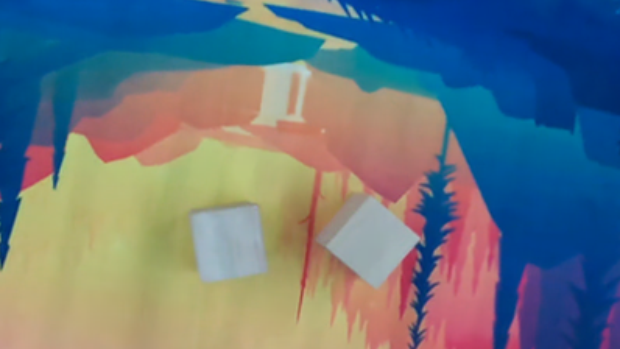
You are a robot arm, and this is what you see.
the spot at pixel <584, 72> depth from viewpoint: 35.5 cm
camera-to-spot at pixel <42, 3> distance: 31.0 cm
distance from camera to the spot at pixel <84, 274>: 31.4 cm
distance from camera to the spot at pixel <35, 52>: 30.9 cm
camera depth of the spot at pixel <594, 100>: 35.6 cm
real distance the spot at pixel <584, 72> to the spot at pixel <418, 270>: 12.3 cm
viewer distance to the spot at pixel <418, 270>: 34.3 cm
depth reading for the spot at pixel <608, 10>: 35.7 cm
